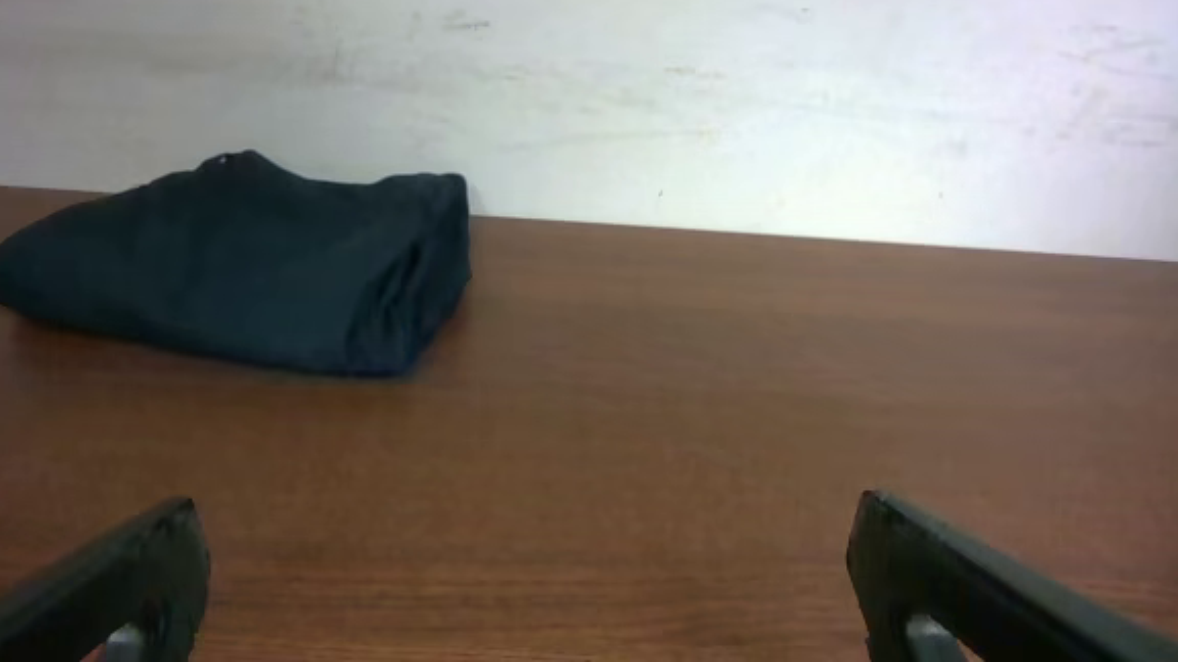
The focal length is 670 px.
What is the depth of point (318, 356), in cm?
38.3
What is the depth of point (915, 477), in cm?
35.9
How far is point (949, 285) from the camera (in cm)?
56.7
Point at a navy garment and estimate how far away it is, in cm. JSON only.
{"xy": [252, 264], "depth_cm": 42.0}
